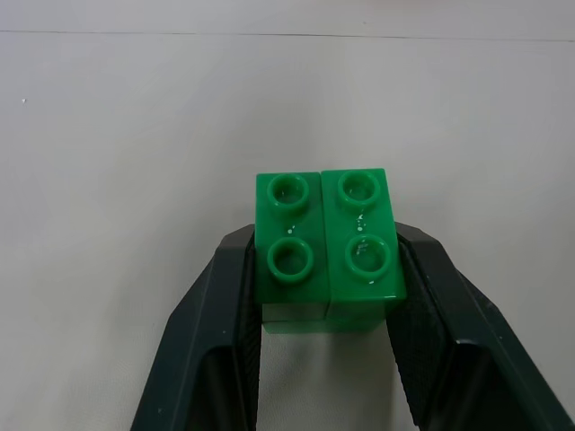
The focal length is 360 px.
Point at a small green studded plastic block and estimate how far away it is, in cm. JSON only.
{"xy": [292, 285], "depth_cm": 7.5}
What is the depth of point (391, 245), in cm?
7.9
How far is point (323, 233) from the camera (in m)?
0.080
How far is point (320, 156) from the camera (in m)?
0.131
